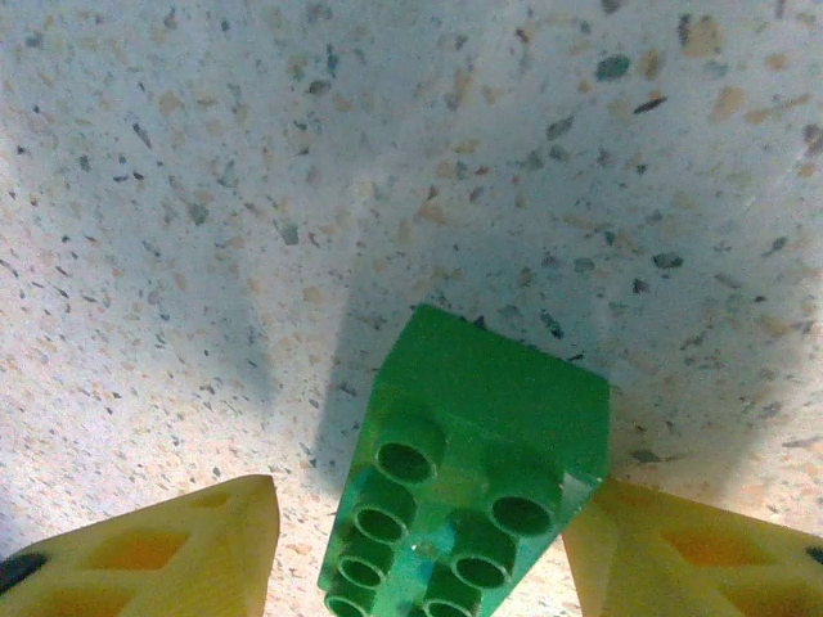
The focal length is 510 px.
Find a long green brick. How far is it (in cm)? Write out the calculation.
Location: (479, 459)
Endpoints: (355, 453), (572, 516)
Size in pixels = sqrt((572 - 355)**2 + (516 - 453)**2) = 226 px
True size ~ 3.1 cm
Depth = focal length * true size / size in pixels = 510 * 3.1 / 226 = 7.0 cm
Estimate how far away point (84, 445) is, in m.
0.145
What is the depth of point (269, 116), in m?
0.071
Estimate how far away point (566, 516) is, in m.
0.066
